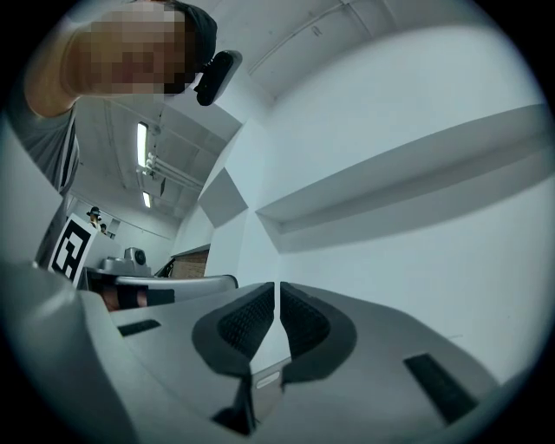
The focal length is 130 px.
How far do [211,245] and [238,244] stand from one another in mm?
337

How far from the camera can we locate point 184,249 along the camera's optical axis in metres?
1.84

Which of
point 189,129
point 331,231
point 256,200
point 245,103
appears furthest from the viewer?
point 189,129

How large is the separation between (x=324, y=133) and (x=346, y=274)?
0.48 metres

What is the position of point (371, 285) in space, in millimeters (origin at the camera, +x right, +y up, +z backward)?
(251, -174, -285)

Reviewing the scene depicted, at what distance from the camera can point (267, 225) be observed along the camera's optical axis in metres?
0.56

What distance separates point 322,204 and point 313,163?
14.6 centimetres

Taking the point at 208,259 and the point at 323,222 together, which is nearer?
the point at 323,222

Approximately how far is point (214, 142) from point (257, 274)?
2247 millimetres

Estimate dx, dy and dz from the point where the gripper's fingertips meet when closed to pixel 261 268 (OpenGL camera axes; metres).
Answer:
(-0.054, -0.130, -0.376)

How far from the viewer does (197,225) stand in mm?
1560

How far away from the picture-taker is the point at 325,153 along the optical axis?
363 millimetres

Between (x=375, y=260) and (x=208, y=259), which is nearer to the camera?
(x=375, y=260)

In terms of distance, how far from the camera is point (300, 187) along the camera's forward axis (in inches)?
15.15

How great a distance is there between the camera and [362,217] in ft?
1.21

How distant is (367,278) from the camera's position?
0.30 metres

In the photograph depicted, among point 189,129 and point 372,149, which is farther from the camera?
point 189,129

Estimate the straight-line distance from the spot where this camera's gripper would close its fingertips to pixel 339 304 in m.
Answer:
0.06

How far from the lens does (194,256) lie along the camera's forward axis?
171.1 cm

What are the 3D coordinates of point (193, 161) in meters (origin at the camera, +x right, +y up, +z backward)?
(-1.611, 1.138, -2.151)

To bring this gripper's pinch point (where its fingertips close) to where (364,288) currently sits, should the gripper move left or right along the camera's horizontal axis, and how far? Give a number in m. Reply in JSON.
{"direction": "right", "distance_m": 0.244}

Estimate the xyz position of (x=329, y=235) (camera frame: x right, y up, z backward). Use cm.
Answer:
(18.0, -5.1, -43.1)

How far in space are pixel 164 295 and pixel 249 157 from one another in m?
0.65

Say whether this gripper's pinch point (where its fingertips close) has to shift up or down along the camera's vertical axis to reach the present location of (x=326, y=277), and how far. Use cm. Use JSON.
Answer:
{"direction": "down", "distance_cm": 12.7}

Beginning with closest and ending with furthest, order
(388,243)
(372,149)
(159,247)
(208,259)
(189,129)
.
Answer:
(372,149), (388,243), (208,259), (189,129), (159,247)

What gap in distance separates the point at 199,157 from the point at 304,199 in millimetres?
2509

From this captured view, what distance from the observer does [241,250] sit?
1.465ft
